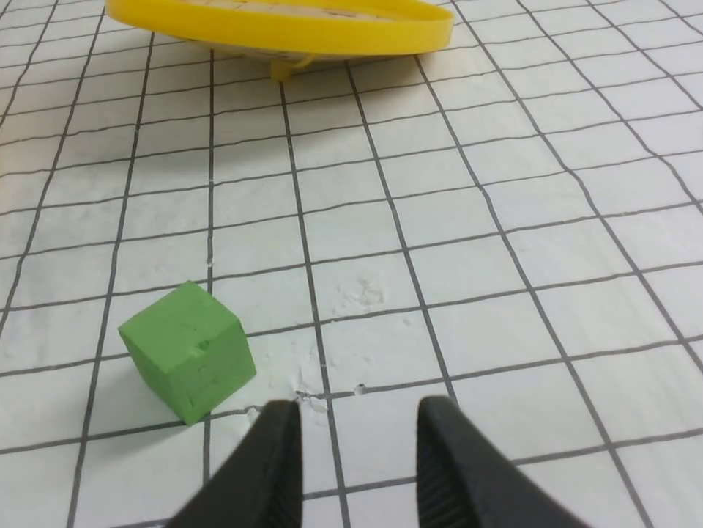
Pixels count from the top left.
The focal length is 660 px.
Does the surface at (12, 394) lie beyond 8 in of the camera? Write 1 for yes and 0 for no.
1
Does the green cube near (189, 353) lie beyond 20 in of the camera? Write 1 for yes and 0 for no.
0
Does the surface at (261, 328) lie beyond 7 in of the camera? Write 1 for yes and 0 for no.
1
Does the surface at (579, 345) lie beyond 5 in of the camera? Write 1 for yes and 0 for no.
1
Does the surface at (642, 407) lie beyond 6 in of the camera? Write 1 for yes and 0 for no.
1
